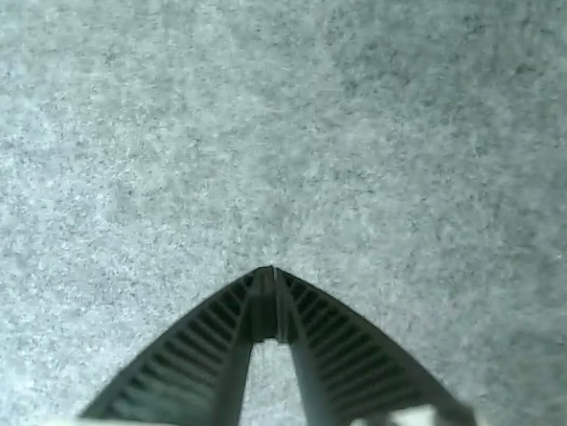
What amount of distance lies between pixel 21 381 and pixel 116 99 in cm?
15.0

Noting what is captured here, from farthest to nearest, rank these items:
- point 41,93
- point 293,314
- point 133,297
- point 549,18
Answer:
point 133,297
point 41,93
point 549,18
point 293,314

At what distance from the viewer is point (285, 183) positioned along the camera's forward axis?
0.686 feet

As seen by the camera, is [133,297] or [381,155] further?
[133,297]

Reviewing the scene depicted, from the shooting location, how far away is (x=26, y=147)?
0.213 metres

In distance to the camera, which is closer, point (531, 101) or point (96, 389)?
point (531, 101)

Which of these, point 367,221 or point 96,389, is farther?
point 96,389

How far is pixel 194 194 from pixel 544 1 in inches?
6.55

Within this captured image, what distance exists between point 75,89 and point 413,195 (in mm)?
153

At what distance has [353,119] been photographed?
0.659ft

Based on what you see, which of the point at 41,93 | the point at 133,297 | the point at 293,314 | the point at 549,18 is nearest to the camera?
the point at 293,314

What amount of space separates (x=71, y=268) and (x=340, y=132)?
14.0 cm

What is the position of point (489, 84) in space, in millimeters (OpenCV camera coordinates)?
(86, -54, 194)

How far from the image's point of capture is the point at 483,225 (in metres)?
0.208

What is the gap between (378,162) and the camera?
205mm

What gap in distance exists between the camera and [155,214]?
217 millimetres

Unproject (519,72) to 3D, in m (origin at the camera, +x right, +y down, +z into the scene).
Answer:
(0.098, -0.058, 0.192)

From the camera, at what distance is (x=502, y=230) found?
0.683 feet

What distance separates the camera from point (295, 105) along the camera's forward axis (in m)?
0.200

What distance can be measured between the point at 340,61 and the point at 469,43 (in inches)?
2.09

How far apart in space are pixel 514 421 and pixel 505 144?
138 millimetres

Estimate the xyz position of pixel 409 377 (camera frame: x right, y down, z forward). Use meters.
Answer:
(0.023, 0.030, 0.087)

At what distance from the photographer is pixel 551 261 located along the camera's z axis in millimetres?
210
